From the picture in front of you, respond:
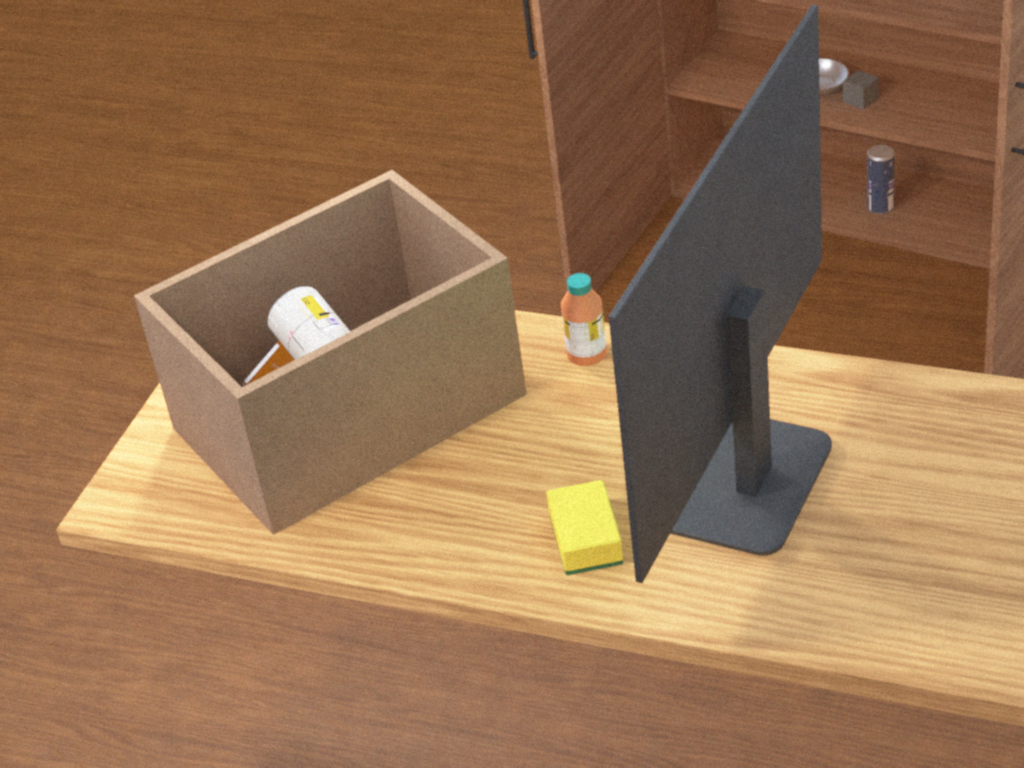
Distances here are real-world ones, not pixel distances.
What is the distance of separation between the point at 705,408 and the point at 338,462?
1.585 feet

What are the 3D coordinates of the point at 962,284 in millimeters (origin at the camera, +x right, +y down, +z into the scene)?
(851, -188, 3847)

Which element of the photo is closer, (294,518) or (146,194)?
(294,518)

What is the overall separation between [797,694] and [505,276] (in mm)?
1003

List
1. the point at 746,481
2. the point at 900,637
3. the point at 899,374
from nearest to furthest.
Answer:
1. the point at 900,637
2. the point at 746,481
3. the point at 899,374

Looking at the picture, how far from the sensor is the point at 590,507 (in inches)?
93.66

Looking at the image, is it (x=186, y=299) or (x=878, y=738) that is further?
(x=878, y=738)

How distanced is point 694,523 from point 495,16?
2.630 metres

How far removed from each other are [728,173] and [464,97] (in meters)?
2.446

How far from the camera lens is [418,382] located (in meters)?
2.480

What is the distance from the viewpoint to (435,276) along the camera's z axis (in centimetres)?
264.4

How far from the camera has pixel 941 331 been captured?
3.751m

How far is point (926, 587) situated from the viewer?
228.1 cm

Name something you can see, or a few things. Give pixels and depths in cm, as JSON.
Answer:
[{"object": "monitor", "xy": [725, 332], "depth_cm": 225.5}]

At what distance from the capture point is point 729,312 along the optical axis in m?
2.244

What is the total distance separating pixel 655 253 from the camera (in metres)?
2.002

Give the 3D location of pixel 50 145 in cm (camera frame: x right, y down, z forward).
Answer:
(-103.8, -53.6, 457.7)

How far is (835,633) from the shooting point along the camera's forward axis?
224.4 cm
